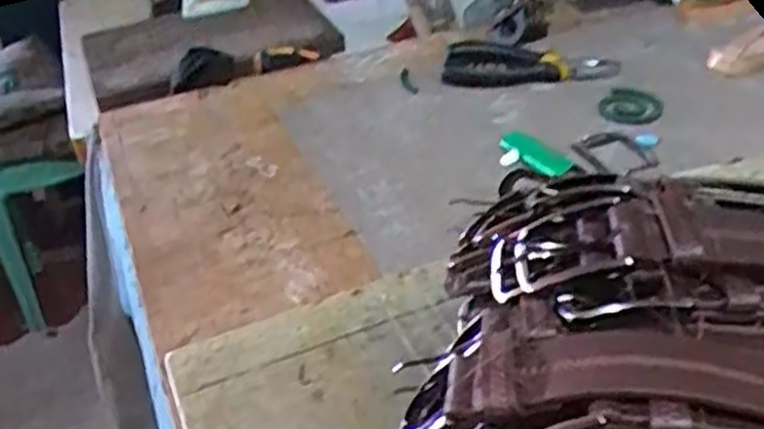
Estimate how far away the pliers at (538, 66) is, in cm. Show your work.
Edges: (444, 64), (620, 64)
Actual size parallel to the image plane ≈ 16.5 cm
Size in the image = 620 - 444 = 176 px
Focal length ≈ 770 px
Distance from the camera = focal length * actual size / size in the image = 770 * 16.5 / 176 = 72.2 cm
